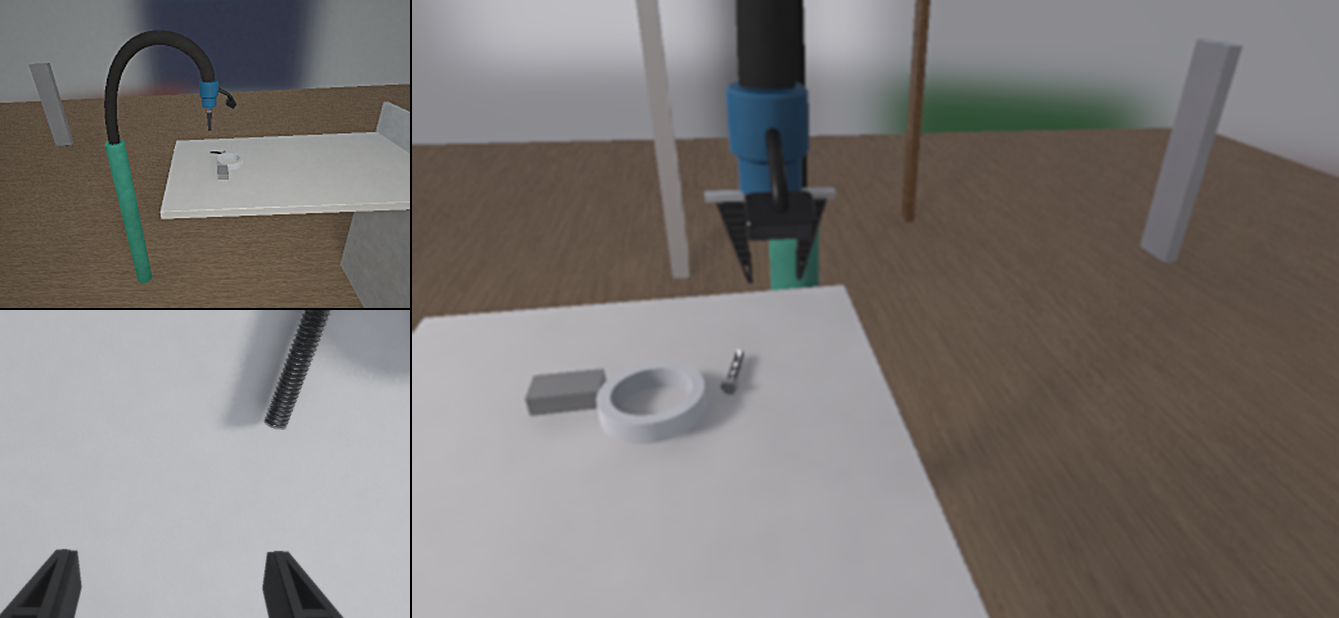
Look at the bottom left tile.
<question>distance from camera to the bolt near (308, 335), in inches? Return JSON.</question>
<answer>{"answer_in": 7.2}</answer>
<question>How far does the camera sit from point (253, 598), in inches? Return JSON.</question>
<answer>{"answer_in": 10.2}</answer>
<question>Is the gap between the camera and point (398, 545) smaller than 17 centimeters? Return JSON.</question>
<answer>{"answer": false}</answer>
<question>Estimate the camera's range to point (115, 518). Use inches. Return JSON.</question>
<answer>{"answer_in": 9.1}</answer>
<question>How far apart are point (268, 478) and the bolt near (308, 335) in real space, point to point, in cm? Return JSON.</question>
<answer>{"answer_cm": 6.8}</answer>
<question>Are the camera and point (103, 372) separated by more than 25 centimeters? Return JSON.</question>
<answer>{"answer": false}</answer>
